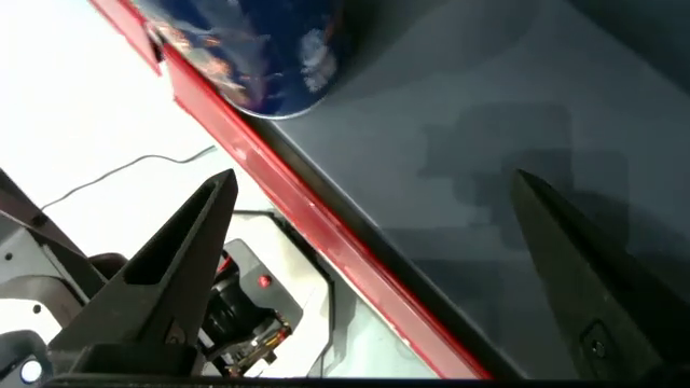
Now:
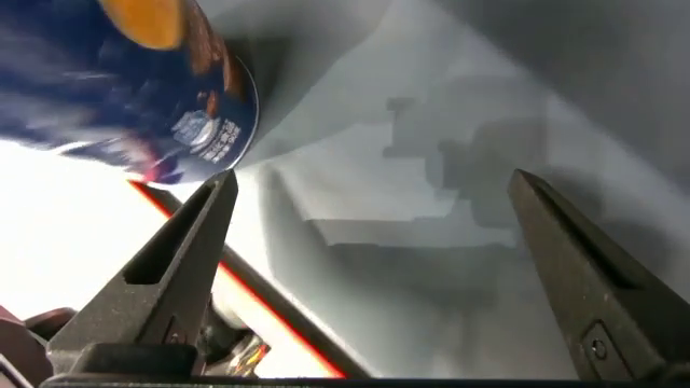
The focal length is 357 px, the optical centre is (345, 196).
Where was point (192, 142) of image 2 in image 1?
[305, 62]
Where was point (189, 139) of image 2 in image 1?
[304, 57]
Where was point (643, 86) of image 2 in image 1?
out of view
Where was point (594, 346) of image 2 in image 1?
on the gripper
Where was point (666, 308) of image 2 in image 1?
on the gripper
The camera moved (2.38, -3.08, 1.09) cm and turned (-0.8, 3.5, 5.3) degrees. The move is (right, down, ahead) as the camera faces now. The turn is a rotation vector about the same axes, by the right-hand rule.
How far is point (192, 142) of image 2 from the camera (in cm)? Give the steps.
In image 1: (305, 62)
Lens distortion: small
With the camera's turn undone = (305, 62) rotated by (0.8, -3.5, -5.3) degrees = (270, 60)
Parallax in y = 60 - 142 = -82 px
Pixels from centre = 60 - 196 = -136 px
Depth = (focal length · move down - pixels from centre · move ahead) / parallax = (357 · (-3.08) - (-136) · 1.09) / (-82) = (-1099.56 - (-148.24)) / (-82) = -951.32 / (-82) = 11.6 cm
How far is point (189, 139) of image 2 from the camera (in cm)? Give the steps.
In image 1: (304, 57)
Lens distortion: small
With the camera's turn undone = (304, 57) rotated by (0.8, -3.5, -5.3) degrees = (268, 55)
Parallax in y = 55 - 139 = -84 px
Pixels from centre = 55 - 196 = -141 px
Depth = (focal length · move down - pixels from centre · move ahead) / parallax = (357 · (-3.08) - (-141) · 1.09) / (-84) = (-1099.56 - (-153.69)) / (-84) = -945.87 / (-84) = 11.3 cm
